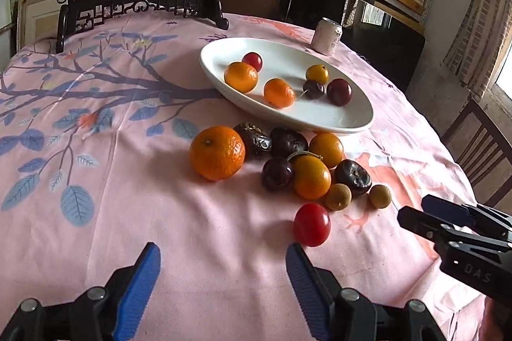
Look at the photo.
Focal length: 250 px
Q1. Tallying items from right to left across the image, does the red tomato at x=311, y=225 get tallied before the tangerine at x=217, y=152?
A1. Yes.

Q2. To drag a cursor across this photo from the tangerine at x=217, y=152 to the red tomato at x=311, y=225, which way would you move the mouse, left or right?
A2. Right.

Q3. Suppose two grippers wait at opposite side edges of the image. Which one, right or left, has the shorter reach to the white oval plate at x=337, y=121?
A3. Right.

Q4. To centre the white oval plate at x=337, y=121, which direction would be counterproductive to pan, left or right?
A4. Left.

